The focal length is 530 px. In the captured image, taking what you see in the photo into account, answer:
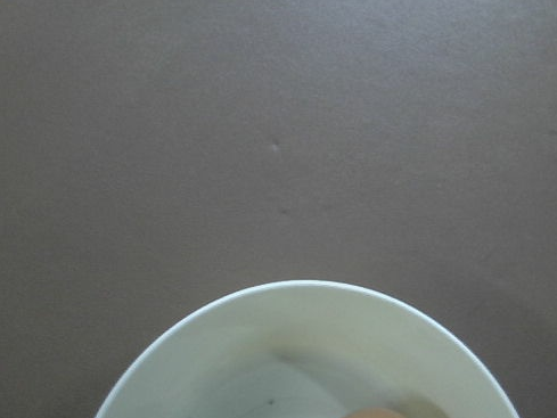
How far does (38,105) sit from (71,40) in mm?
33

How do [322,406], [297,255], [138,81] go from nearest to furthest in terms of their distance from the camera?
[322,406] → [297,255] → [138,81]

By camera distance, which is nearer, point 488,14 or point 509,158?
point 509,158

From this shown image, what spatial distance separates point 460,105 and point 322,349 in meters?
0.124

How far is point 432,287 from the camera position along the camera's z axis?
199 millimetres

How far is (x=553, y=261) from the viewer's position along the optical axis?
20.8 cm

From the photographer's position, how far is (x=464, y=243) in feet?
0.679

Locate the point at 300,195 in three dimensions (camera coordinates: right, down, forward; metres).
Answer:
(0.009, -0.005, 0.208)

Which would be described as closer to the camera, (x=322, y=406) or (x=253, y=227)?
(x=322, y=406)

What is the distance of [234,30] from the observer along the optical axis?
0.233 meters

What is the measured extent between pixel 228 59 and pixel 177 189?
0.063 metres

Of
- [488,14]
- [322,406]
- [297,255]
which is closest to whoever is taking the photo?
[322,406]

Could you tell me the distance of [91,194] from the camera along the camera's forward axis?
200 millimetres

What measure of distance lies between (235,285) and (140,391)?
0.197 ft

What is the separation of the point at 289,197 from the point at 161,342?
0.088m

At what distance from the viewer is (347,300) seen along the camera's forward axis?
151 mm

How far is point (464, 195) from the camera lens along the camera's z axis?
215 millimetres

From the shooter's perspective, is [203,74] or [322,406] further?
[203,74]

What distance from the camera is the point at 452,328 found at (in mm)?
195

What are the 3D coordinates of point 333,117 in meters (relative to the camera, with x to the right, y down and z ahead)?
(0.023, -0.038, 0.222)

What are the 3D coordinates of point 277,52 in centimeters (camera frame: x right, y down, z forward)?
(0.0, -6.7, 23.1)

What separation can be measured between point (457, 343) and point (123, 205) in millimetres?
127

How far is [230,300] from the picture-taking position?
0.466ft
